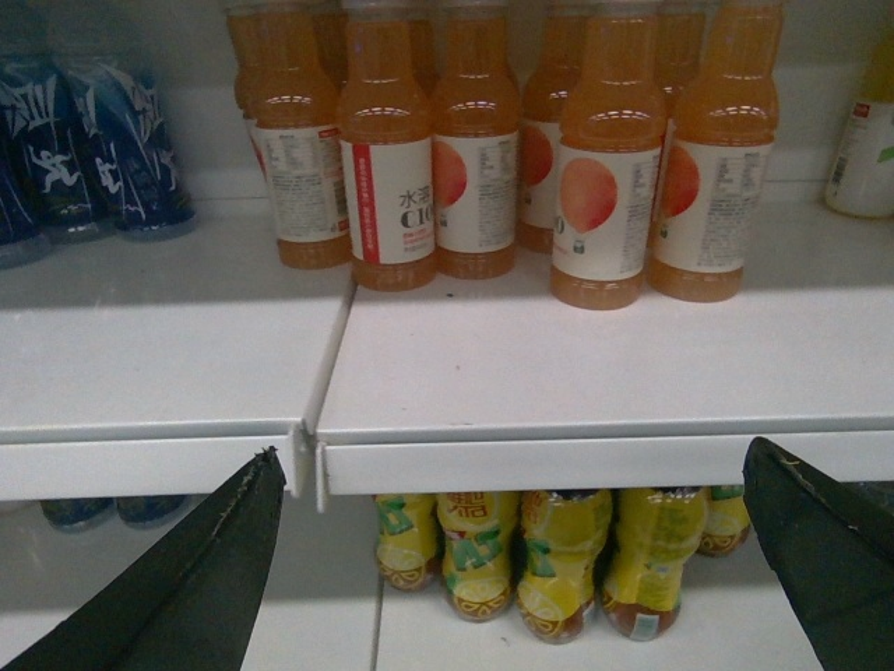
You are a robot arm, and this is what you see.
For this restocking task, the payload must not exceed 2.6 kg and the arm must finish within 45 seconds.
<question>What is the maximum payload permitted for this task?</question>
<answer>2.6 kg</answer>
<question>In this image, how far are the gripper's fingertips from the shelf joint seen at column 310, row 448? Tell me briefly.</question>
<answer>It's 20.2 cm.</answer>
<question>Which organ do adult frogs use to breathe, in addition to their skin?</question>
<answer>Their lungs</answer>
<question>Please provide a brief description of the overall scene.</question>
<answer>The photo shows white shelves stocked with drinks in several colours, including orange, blue and yellow. The orange ones stand in a group on the upper shelf, while the yellow ones are partly hidden on the level below. Dark gripper fingers extend into view from the lower corners.</answer>
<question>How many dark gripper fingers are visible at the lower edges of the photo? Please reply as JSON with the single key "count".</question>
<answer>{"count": 2}</answer>
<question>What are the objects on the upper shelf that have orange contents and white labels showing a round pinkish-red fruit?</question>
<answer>They are bottles of an orange-coloured fruit drink.</answer>
